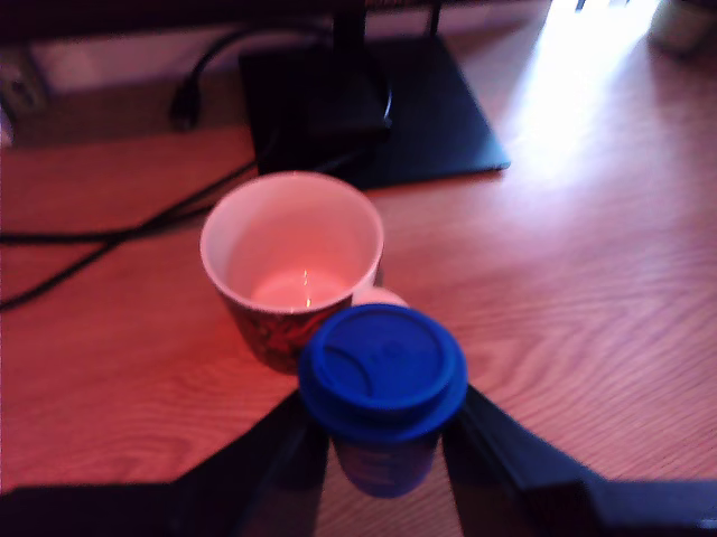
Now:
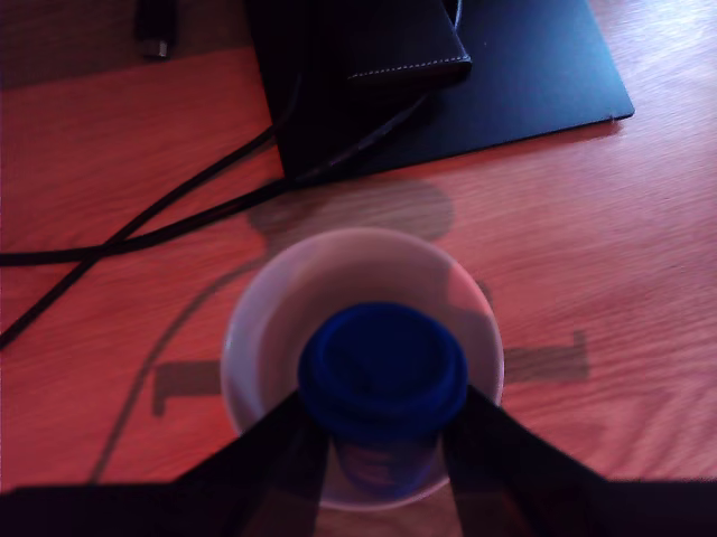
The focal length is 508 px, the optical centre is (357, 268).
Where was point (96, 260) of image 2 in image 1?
[120, 242]
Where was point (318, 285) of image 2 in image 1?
[273, 222]
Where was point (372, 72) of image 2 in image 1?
[324, 126]
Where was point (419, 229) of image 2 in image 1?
hidden
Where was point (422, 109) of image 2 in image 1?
[362, 158]
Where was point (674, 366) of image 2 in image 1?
[545, 319]
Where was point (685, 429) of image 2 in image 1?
[555, 360]
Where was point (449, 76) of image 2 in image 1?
[377, 132]
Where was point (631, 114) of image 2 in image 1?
[509, 165]
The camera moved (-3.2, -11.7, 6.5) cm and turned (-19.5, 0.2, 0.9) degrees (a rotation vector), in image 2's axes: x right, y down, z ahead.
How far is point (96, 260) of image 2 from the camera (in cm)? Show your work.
In image 1: (120, 242)
Lens distortion: small
Without the rotation = (120, 242) rotated by (19.5, -0.2, -0.9) degrees = (97, 62)
Parallax in y = 62 − 260 = -198 px
Pixels from centre = 62 − 268 = -206 px
Depth = (focal length × move down − pixels from centre × move ahead) / parallax = (508 × (-11.7) − (-206) × 6.5) / (-198) = (-5943.6 − (-1339)) / (-198) = -4604.6 / (-198) = 23.3 cm
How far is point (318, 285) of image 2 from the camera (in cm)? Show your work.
In image 1: (273, 222)
Lens distortion: small
Without the rotation = (273, 222) rotated by (19.5, -0.2, -0.9) degrees = (261, 36)
Parallax in y = 36 − 285 = -249 px
Pixels from centre = 36 − 268 = -232 px
Depth = (focal length × move down − pixels from centre × move ahead) / parallax = (508 × (-11.7) − (-232) × 6.5) / (-249) = (-5943.6 − (-1508)) / (-249) = -4435.6 / (-249) = 17.8 cm
